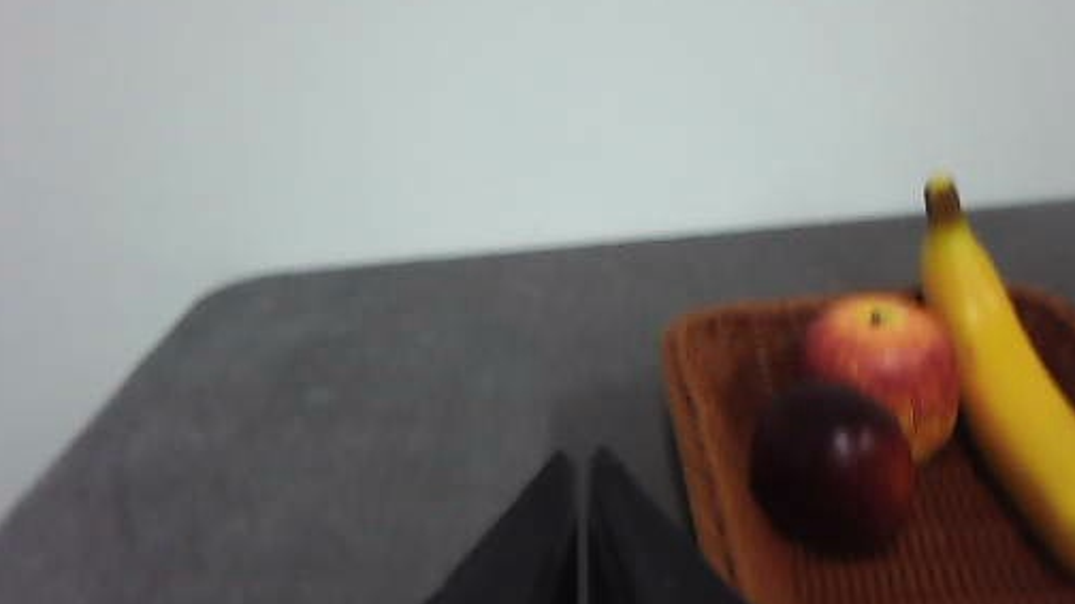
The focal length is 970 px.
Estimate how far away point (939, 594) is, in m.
0.361
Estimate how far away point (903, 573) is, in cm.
37.3
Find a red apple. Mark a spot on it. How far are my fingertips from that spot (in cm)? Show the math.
Where the fingertips would meet: pixel (591, 479), depth ~ 12.3 cm
Red apple: pixel (881, 346), depth ~ 41.0 cm
Ahead = object depth - fingertip depth = 41.0 - 12.3 = 28.7 cm
Right of the fingertips ~ 12.5 cm
Down from the fingertips ~ 1.3 cm
Straight-line distance = sqrt(ahead**2 + right**2 + down**2) = sqrt(28.7**2 + 12.5**2 + 1.3**2) = 31.3 cm
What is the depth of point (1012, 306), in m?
0.439
